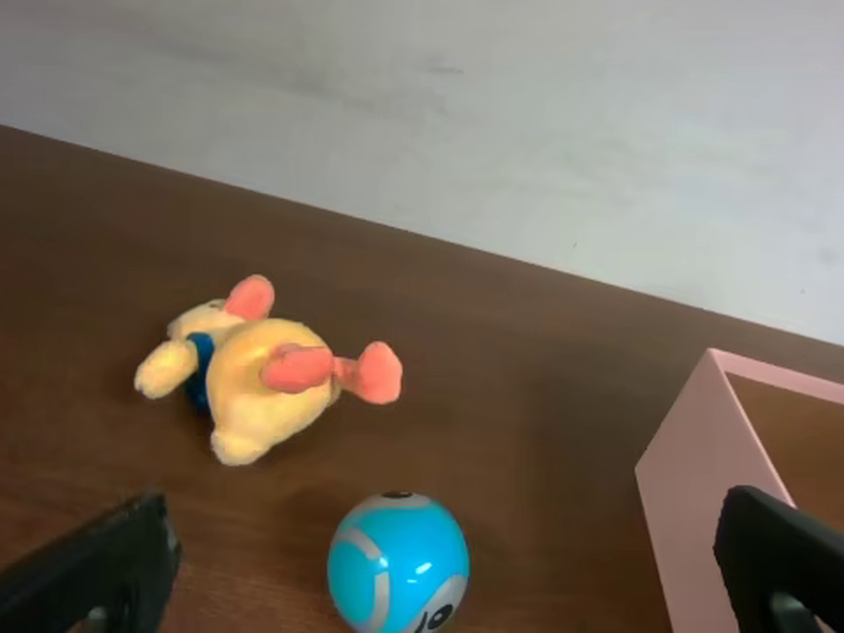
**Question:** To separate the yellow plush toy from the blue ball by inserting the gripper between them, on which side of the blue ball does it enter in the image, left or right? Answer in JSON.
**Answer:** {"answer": "left"}

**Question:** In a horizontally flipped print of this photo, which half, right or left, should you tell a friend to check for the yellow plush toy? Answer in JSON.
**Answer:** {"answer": "right"}

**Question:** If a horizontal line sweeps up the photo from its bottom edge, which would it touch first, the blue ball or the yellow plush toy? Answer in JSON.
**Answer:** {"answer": "the blue ball"}

